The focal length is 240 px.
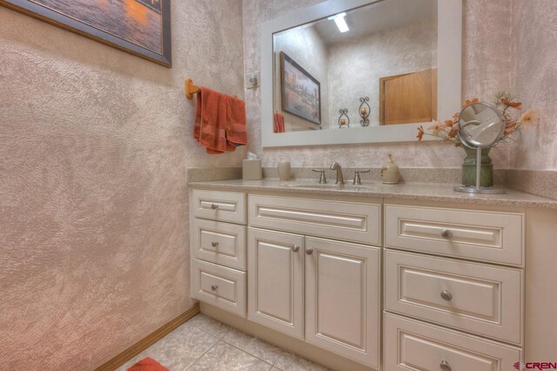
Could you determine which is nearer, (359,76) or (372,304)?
(372,304)

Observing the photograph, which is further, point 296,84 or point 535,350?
point 296,84

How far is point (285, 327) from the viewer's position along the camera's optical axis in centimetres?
115

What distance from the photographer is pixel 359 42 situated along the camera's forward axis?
147cm

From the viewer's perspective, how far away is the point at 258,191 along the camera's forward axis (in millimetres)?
1214

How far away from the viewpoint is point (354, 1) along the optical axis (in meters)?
1.46

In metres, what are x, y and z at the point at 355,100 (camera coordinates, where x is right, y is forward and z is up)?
(0.48, 1.50, 0.53)

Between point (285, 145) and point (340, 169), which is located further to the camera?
point (285, 145)

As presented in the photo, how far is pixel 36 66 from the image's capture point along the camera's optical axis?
89cm

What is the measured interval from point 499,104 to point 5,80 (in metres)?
1.94

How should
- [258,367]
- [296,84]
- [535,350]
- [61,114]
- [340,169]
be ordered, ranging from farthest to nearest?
[296,84] > [340,169] > [258,367] > [61,114] > [535,350]

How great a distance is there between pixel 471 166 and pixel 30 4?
1.79 metres

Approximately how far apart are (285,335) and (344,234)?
2.13ft

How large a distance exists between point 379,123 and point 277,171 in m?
0.76

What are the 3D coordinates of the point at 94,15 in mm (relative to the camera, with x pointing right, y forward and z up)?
(-784, 1024, 725)

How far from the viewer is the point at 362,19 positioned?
1459mm

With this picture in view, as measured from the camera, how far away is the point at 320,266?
1.06 metres

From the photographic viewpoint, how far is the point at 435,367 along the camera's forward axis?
848 mm

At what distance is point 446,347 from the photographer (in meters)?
0.83

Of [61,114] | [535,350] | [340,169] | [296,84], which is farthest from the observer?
[296,84]

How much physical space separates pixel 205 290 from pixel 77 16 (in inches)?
56.4

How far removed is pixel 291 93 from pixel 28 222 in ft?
5.04

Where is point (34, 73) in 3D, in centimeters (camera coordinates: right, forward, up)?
(-90, 88, 41)
